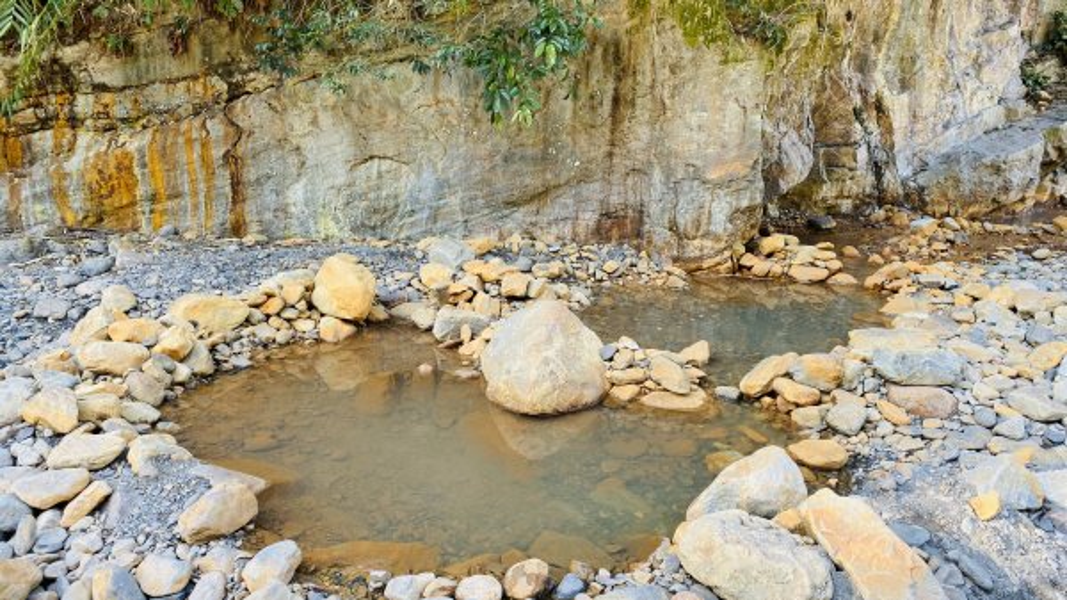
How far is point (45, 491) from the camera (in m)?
2.979
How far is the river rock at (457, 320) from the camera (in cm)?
509.2
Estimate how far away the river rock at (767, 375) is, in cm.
434.0
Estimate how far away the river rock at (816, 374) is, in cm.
428.9
